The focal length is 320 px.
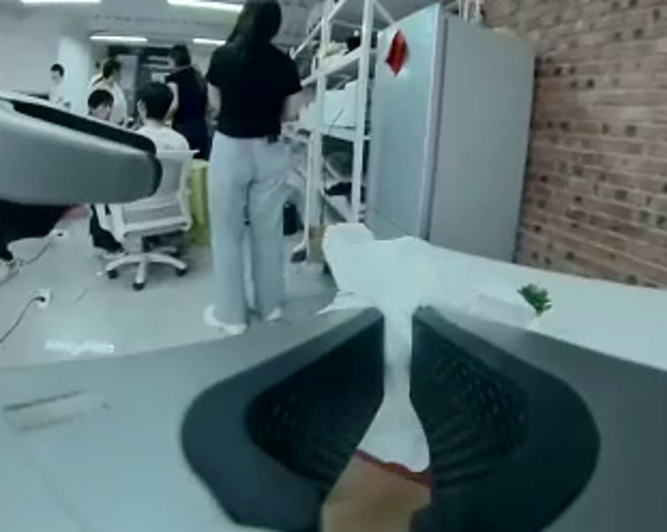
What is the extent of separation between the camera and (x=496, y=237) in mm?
1309

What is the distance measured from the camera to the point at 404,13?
1.665 metres

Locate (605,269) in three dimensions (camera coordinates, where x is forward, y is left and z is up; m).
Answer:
(1.005, -1.014, -0.088)

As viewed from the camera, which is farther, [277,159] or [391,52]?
[277,159]

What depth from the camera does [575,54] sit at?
2.801ft

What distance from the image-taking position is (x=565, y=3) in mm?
801

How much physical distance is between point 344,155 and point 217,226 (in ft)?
4.885

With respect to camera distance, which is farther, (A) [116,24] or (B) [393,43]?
(A) [116,24]

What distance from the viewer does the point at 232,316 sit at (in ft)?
5.867

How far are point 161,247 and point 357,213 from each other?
63.28 inches

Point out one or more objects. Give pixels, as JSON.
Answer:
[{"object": "wad", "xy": [380, 282]}]

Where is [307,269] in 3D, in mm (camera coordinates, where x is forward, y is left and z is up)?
(2485, 189, -25)

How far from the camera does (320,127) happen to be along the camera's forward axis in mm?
2272

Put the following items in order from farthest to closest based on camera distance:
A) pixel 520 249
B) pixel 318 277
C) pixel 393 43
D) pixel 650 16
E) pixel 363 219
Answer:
pixel 318 277 > pixel 363 219 > pixel 520 249 > pixel 393 43 > pixel 650 16

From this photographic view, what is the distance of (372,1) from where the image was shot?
1.196 meters

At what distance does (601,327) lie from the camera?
1.746ft

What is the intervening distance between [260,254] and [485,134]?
4.133 feet

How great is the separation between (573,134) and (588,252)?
0.488 meters
